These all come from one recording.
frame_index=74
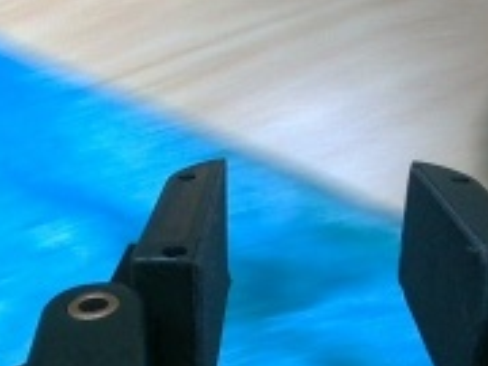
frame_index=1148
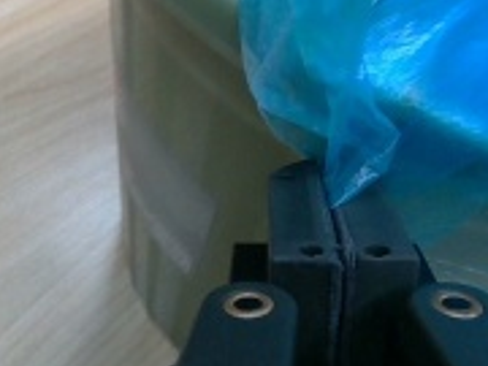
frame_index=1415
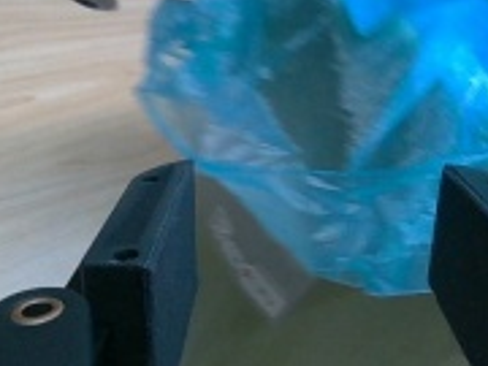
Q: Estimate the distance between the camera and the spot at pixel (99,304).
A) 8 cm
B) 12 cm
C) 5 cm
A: A
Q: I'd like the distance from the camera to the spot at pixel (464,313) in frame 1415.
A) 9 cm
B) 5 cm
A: A
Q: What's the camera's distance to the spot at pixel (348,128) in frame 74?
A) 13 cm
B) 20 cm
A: B
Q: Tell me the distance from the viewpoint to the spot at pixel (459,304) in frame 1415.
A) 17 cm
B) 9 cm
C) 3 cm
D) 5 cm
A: B
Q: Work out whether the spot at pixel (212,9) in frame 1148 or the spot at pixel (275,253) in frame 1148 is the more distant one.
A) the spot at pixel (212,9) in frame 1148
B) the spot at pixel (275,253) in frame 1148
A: A
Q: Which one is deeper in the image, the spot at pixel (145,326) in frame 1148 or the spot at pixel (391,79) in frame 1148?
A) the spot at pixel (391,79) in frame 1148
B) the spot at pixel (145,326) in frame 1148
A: B
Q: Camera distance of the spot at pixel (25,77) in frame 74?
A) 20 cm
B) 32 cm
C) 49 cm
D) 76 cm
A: A
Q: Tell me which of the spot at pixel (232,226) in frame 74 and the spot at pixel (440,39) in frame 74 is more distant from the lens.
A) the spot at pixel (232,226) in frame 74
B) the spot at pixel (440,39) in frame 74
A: B
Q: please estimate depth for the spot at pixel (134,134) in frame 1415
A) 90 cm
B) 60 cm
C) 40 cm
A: C
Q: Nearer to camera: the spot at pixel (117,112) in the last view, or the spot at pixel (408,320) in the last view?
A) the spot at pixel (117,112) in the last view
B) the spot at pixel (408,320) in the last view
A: B
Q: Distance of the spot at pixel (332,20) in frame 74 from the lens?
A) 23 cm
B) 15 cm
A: A
